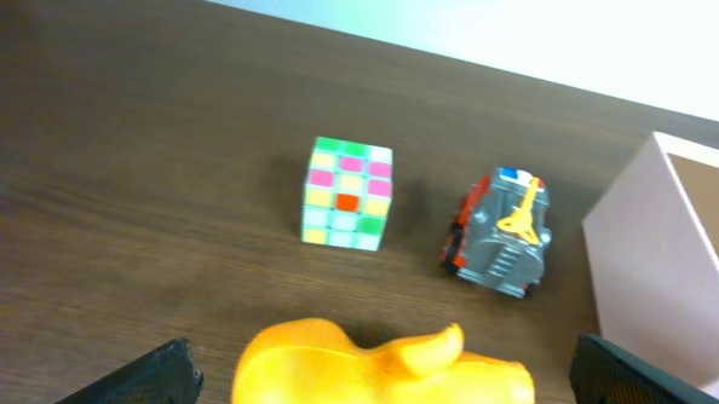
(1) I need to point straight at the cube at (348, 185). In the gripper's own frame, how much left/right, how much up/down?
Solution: Shift 3 centimeters to the left and 2 centimeters down.
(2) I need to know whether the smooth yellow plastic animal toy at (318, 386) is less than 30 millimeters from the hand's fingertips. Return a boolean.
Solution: false
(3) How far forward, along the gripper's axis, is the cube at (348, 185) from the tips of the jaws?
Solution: I'd say 17 centimeters.
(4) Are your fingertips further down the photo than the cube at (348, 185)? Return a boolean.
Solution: True.
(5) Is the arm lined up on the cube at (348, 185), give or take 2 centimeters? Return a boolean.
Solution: false
